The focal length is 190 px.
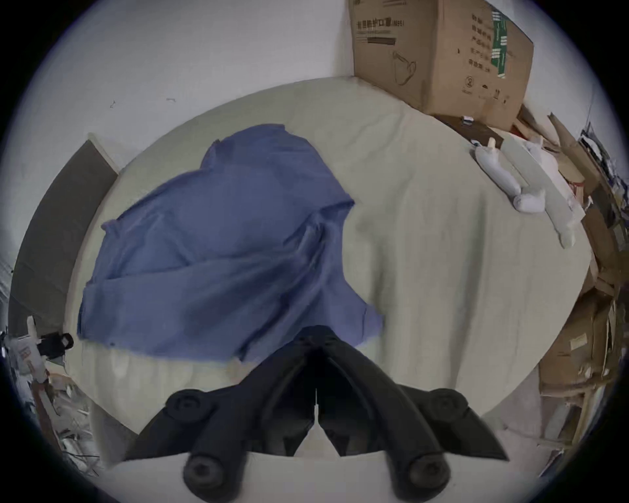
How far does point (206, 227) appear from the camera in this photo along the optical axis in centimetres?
22.0

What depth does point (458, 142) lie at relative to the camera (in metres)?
0.293

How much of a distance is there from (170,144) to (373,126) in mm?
754

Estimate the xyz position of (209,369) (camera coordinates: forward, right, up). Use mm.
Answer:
(155, -114, -128)

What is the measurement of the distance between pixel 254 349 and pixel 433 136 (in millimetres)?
494

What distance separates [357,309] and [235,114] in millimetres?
701

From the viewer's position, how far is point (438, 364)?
0.430ft

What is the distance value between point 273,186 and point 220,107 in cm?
78.6

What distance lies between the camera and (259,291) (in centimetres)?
17.7

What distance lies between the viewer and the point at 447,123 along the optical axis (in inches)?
13.46

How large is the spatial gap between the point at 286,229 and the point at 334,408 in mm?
181

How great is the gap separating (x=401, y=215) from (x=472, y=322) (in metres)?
0.152

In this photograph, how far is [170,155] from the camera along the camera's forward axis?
44.2cm

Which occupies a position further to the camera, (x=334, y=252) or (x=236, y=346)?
(x=334, y=252)

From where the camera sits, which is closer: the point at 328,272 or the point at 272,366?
the point at 272,366

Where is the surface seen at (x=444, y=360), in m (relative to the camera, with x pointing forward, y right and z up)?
(0.132, 0.126, -0.105)

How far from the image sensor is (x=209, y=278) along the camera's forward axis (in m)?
0.180

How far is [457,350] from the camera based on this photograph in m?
0.132

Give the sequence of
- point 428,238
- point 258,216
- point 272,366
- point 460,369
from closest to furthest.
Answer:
1. point 272,366
2. point 460,369
3. point 428,238
4. point 258,216

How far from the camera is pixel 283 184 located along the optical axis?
0.245 meters

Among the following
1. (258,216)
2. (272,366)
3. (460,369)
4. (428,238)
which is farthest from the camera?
(258,216)

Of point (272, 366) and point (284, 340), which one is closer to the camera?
point (272, 366)

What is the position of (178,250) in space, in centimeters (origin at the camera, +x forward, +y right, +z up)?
(20.6, -18.1, 0.2)
